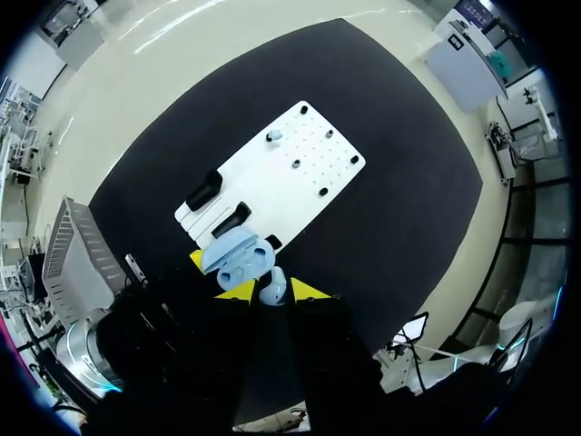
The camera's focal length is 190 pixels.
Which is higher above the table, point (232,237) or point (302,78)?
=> point (232,237)
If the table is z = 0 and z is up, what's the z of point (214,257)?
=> about 6.2 inches
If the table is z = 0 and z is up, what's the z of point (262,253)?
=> about 5.8 inches
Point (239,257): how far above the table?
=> about 6.0 inches
